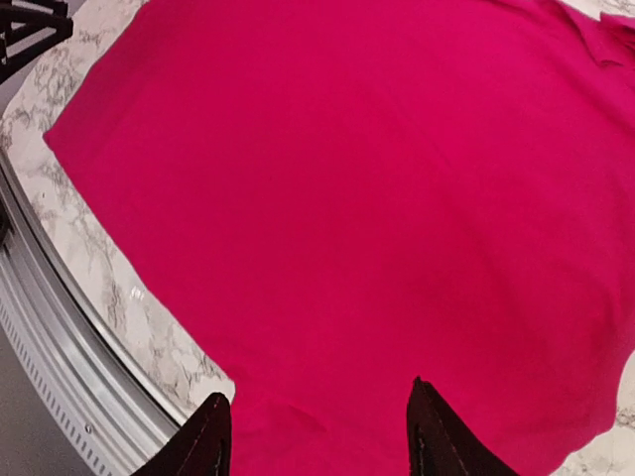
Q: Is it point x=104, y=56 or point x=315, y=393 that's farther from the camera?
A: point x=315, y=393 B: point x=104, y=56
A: B
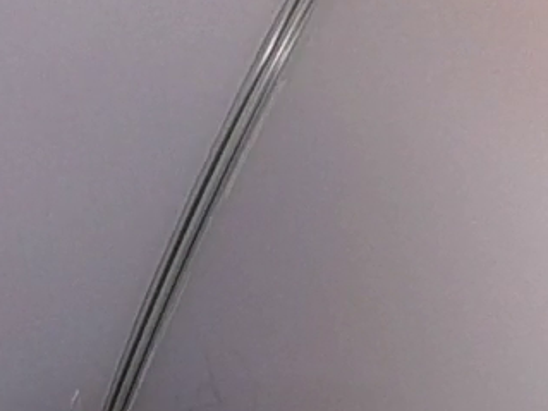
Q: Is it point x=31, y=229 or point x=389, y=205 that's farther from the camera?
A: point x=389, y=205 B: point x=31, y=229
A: A
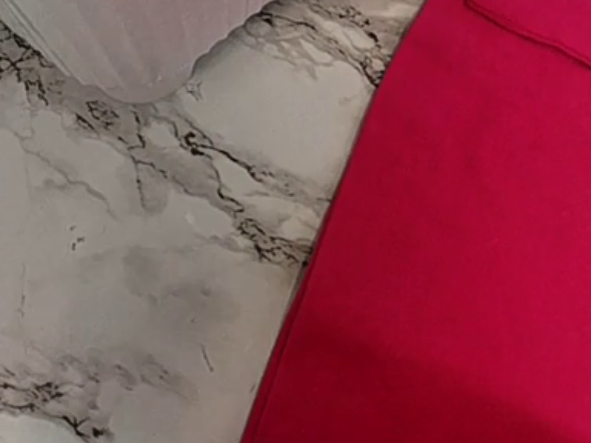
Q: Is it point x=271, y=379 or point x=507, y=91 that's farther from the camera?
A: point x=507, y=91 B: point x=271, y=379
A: A
